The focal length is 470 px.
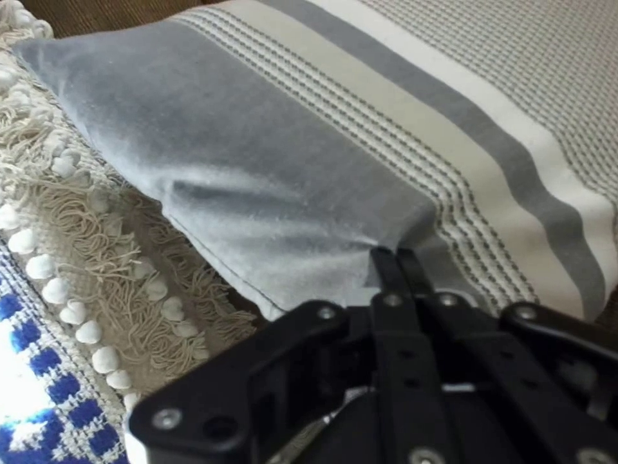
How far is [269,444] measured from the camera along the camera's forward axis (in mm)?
102

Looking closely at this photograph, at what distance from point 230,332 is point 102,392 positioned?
0.320 feet

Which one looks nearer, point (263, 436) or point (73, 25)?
point (263, 436)

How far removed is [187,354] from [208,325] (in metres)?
0.027

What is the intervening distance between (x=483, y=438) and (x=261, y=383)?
43mm

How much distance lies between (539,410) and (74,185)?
33.0 centimetres

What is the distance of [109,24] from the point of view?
0.479 meters

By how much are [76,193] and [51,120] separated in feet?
0.201

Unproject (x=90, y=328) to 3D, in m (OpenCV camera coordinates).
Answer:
(-0.147, 0.065, 0.315)

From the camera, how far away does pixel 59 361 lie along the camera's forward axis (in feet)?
1.017

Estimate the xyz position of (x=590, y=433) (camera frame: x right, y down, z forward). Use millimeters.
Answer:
(44, 31, 74)

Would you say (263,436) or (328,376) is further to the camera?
(328,376)

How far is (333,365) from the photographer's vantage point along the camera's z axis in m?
0.122

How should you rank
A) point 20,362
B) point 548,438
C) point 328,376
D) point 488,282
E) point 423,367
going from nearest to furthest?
point 548,438 < point 423,367 < point 328,376 < point 488,282 < point 20,362

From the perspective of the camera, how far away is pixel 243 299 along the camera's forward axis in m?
0.386

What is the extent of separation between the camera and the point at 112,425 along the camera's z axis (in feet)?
1.023

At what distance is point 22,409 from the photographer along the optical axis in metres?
0.301

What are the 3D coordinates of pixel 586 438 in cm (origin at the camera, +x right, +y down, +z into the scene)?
(4.3, 3.2, 7.3)

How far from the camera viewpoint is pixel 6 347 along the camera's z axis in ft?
1.001

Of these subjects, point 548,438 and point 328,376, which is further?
point 328,376

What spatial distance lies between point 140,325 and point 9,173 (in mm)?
138

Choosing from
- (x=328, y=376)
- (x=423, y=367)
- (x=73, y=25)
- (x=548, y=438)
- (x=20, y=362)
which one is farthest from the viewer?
(x=73, y=25)

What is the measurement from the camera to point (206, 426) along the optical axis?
0.085 m
